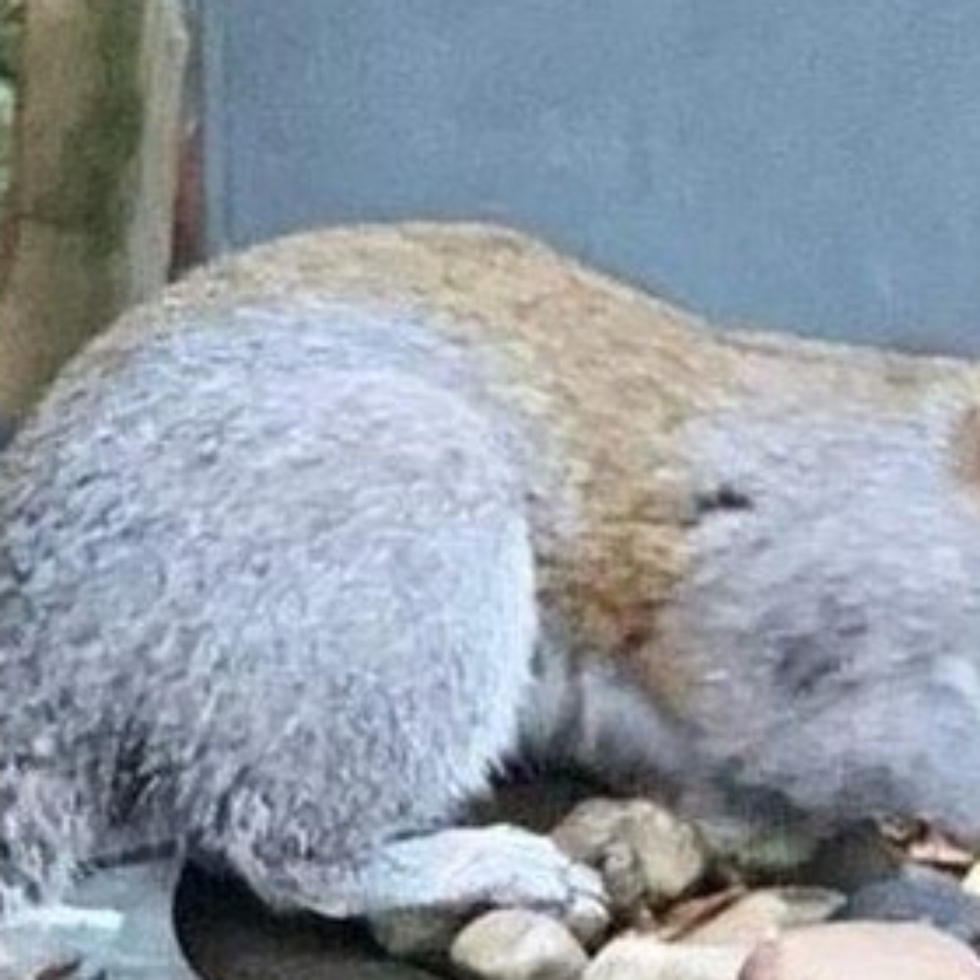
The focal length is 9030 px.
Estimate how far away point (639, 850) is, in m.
1.513
